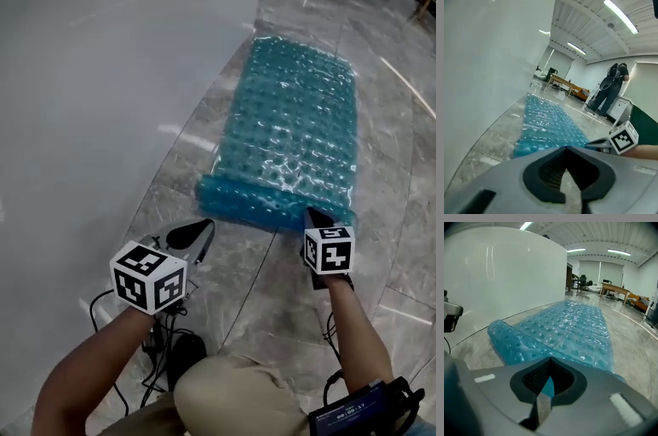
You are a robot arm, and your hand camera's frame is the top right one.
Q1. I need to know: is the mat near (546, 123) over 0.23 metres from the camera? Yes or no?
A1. Yes

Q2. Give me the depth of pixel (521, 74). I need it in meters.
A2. 0.40

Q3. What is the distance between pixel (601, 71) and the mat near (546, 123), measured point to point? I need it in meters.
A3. 4.67

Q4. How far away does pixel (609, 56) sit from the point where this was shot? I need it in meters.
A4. 2.92

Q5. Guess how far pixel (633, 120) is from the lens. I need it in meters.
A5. 1.06

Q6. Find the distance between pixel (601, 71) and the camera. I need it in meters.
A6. 3.52

